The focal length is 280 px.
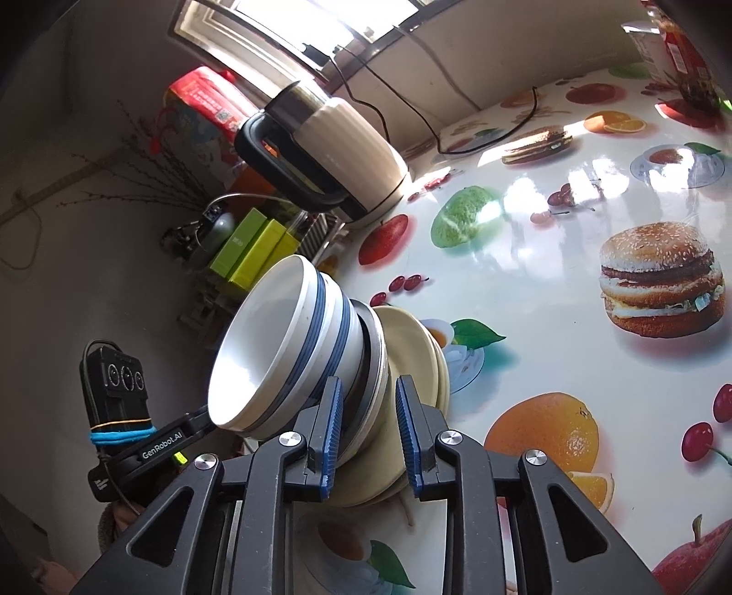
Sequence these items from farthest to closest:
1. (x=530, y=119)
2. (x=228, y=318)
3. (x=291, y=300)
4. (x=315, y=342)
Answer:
(x=228, y=318) → (x=530, y=119) → (x=291, y=300) → (x=315, y=342)

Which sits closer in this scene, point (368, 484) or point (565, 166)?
point (368, 484)

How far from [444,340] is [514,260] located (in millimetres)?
80

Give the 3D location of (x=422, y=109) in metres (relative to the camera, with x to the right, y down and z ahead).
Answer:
(0.114, -0.406, 0.452)

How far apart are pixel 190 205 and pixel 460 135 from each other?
0.86 m

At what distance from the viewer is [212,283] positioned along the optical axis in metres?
0.84

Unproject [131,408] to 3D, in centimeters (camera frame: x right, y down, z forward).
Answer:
(-19.6, 8.2, 16.4)

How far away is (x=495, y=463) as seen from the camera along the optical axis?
70 millimetres

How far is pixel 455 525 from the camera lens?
49 millimetres

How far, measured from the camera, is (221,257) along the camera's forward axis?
18.89 inches

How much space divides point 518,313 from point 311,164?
0.32 metres

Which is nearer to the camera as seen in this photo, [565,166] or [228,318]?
[565,166]

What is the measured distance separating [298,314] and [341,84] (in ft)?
1.92

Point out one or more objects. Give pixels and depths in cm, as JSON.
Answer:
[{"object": "grey-rimmed plate", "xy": [373, 366], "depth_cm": 13.9}, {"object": "cream electric kettle", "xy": [339, 156], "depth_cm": 33.7}]

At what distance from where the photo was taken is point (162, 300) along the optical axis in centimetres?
87.1

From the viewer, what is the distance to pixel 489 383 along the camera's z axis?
15.2 centimetres

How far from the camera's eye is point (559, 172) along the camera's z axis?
0.616 ft

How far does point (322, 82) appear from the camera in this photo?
1.533 feet
